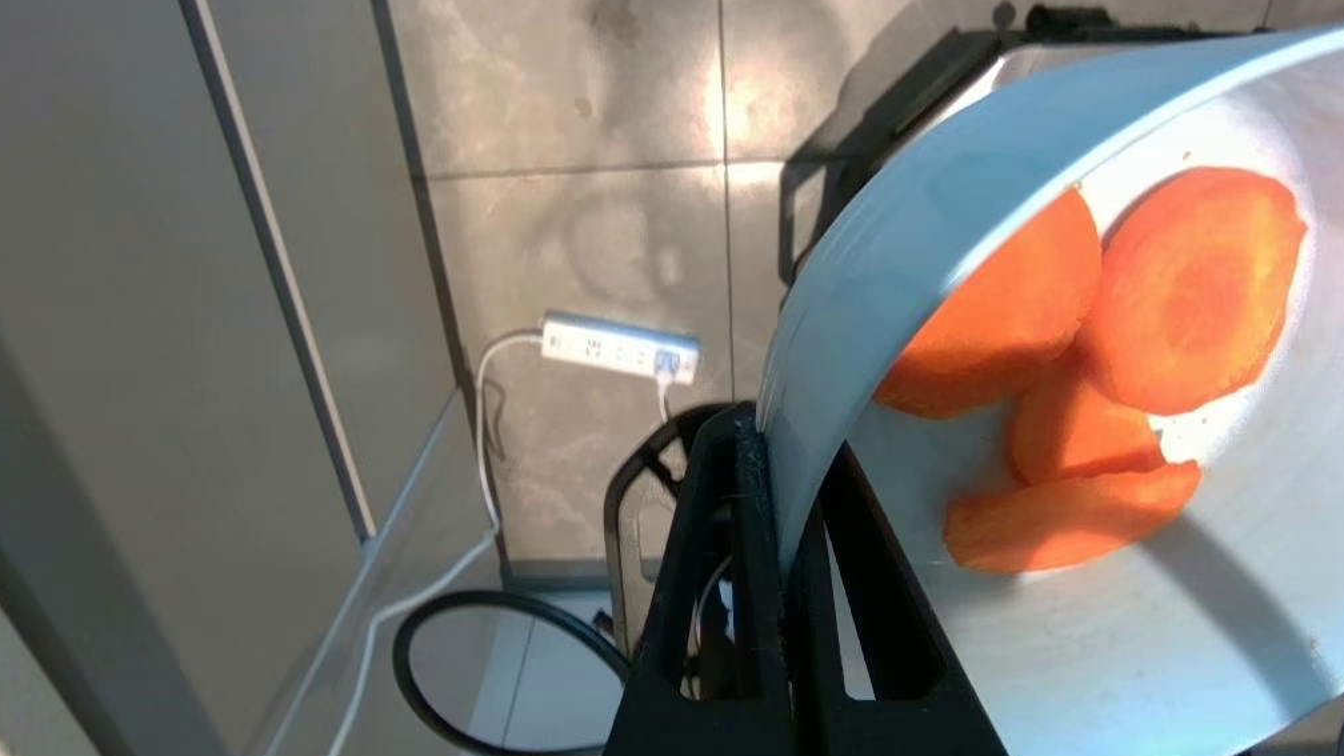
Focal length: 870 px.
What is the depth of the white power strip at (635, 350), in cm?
114.9
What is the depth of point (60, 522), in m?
0.442
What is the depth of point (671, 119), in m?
1.012
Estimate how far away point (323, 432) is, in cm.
73.9
